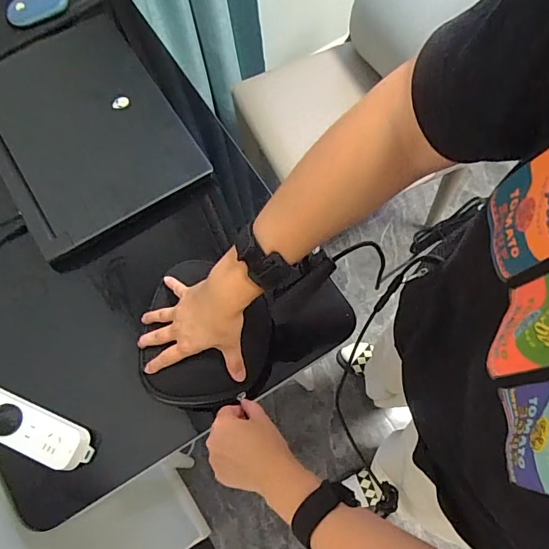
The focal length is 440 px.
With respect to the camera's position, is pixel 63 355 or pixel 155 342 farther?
pixel 63 355

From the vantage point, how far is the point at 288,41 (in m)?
1.627

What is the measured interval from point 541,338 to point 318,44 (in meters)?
1.701

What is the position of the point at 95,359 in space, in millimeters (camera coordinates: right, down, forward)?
(-308, 149, 753)

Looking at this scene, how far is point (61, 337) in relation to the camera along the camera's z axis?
0.733 metres

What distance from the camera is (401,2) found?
942 mm

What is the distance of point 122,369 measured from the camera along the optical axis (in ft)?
2.513

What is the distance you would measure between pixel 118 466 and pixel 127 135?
0.549m

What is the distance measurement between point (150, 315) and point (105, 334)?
266mm

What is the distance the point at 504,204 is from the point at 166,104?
580 mm

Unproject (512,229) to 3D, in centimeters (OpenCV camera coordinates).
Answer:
(14.5, -2.6, 27.2)

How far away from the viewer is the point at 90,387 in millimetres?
748

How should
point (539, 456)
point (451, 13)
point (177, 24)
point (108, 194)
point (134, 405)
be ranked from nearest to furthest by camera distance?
1. point (539, 456)
2. point (108, 194)
3. point (134, 405)
4. point (451, 13)
5. point (177, 24)

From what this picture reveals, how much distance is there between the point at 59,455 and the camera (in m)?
0.515

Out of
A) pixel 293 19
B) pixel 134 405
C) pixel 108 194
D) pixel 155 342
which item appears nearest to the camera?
pixel 155 342

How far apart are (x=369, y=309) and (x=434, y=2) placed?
2.618ft

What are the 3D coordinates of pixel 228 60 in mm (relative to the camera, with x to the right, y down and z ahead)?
(-121, -563, 1255)

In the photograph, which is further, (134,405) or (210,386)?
(134,405)

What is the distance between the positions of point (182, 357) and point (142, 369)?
75 millimetres

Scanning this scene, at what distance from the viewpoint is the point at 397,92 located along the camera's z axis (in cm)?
30.5

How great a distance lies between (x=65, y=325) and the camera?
2.407 ft

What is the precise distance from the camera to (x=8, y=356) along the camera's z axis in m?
0.699

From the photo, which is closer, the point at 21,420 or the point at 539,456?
the point at 539,456
